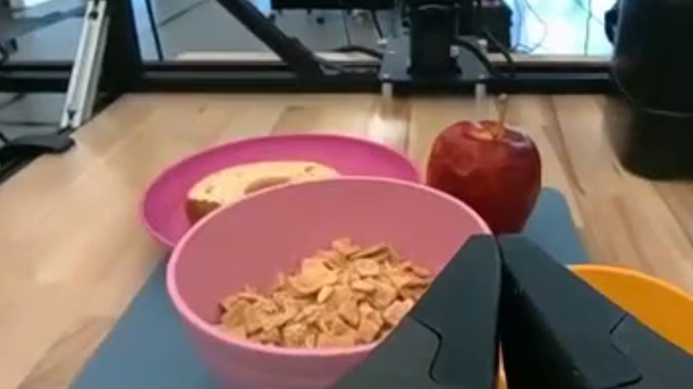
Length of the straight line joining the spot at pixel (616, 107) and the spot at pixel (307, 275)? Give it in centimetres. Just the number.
36.9
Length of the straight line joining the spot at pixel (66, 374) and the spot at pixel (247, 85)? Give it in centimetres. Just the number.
45.7
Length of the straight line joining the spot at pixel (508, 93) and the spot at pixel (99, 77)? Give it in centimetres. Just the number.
46.0
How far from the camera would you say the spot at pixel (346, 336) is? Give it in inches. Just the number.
11.7
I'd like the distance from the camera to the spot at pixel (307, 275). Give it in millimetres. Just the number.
341
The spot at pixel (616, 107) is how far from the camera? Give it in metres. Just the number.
0.561
